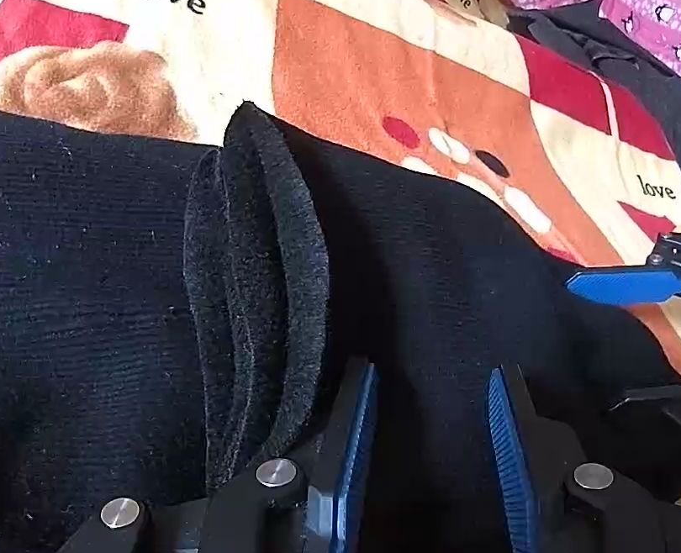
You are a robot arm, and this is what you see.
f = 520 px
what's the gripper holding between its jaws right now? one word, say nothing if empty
Nothing

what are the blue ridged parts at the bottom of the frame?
gripper finger pads

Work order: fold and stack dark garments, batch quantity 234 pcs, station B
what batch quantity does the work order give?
The work order gives a batch quantity of 234 pcs.

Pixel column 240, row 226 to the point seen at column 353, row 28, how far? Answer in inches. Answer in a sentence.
Pixel column 240, row 226 and the point seen at column 353, row 28 sit about 11.6 inches from each other.

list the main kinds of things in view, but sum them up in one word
Fabrics

